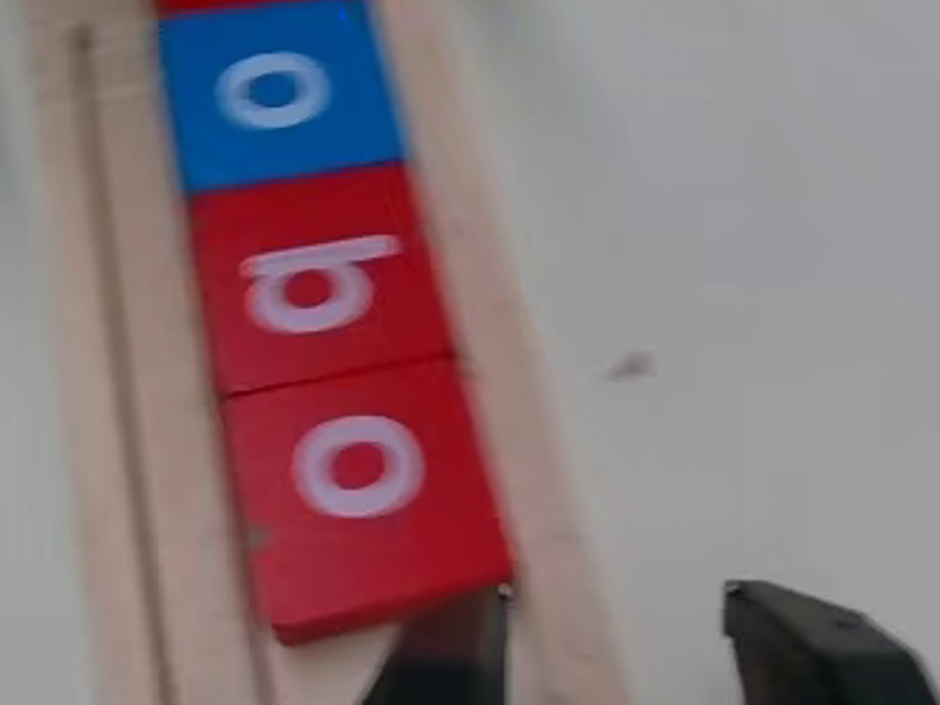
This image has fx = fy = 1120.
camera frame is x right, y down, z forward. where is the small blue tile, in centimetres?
(-3.2, -6.0, 15.6)

